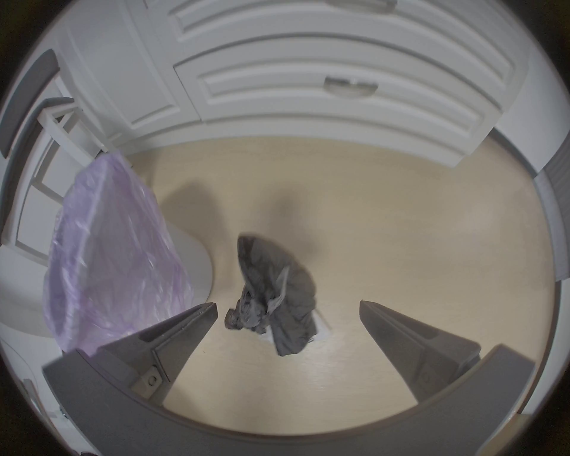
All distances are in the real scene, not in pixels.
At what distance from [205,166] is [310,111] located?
320 mm

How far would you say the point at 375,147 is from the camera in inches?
14.20

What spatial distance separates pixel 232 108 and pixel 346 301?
0.513 meters

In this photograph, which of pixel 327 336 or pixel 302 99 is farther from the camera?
pixel 302 99

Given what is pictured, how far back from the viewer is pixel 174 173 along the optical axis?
40.5cm

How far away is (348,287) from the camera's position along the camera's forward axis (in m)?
0.250

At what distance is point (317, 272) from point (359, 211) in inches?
5.96

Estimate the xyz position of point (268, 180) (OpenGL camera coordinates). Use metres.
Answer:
(-0.040, 0.112, -0.351)

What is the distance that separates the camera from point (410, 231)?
0.271 meters

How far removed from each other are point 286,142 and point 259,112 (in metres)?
0.109

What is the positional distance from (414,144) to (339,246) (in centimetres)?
36.2

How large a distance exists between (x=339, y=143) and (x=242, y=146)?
27.4cm

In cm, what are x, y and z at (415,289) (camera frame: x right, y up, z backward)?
(25.2, -11.7, -23.0)

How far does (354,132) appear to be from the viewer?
344mm

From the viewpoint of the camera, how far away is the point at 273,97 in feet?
0.958

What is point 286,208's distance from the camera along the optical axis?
31.9cm

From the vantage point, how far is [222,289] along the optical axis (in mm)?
273

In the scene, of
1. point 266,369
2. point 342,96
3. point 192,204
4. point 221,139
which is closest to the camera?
point 266,369

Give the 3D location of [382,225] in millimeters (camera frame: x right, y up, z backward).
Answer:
(198, 6, -284)

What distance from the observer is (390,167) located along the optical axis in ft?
1.092

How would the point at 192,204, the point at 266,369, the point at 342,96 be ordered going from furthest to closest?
the point at 192,204 → the point at 342,96 → the point at 266,369

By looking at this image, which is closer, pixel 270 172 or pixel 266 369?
pixel 266 369

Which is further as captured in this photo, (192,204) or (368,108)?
(192,204)
